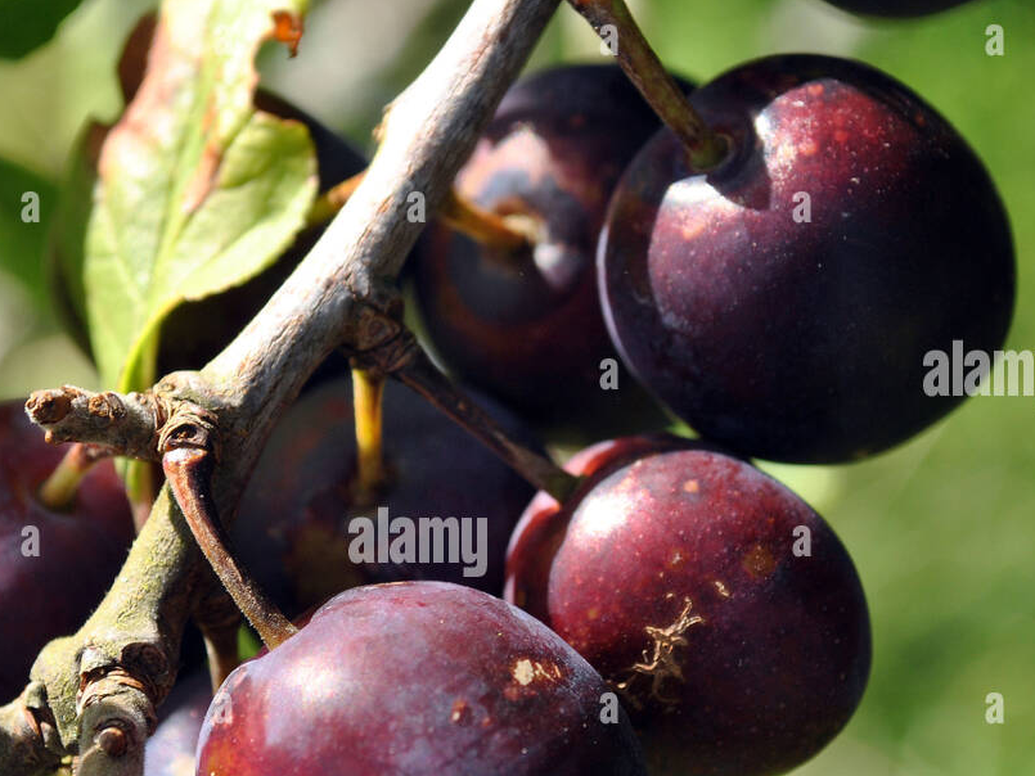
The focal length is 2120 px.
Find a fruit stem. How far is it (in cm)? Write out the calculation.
Location: (215, 542)
Edge pixels: (171, 449), (277, 646)
Size in the image = √((277 − 171)² + (646 − 449)²) = 224 px
Physical size ≈ 1.6 cm
Distance from the camera = focal length × physical size / size in the image = 2120 × 1.6 / 224 = 15.1 cm
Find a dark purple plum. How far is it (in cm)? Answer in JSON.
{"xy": [432, 775], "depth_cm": 14.0}
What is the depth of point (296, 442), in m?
0.180
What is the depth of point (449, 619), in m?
0.148
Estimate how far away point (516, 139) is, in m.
0.200
